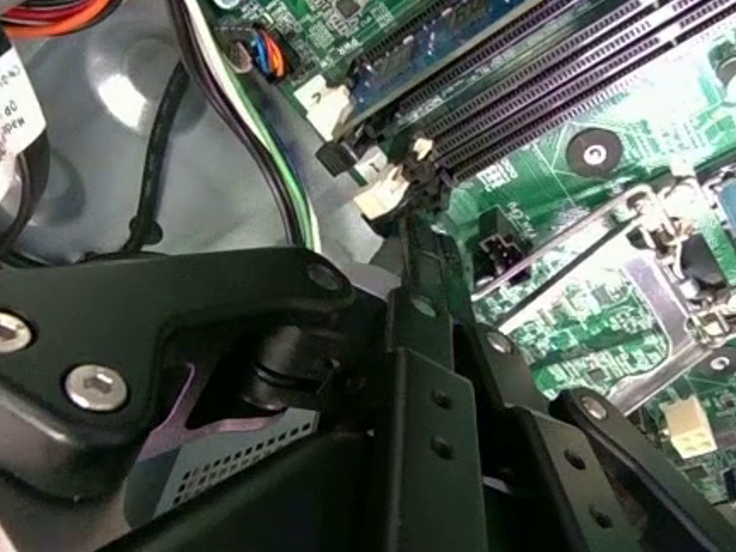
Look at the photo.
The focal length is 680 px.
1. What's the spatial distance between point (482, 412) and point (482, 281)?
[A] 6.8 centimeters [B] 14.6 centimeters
A
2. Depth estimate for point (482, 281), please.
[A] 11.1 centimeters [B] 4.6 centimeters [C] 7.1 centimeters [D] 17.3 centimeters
D
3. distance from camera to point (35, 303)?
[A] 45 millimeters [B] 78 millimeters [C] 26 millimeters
B
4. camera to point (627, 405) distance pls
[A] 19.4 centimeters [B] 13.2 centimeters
A
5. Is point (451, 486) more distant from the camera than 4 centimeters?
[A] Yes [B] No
A
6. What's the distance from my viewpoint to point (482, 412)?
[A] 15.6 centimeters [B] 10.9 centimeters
B
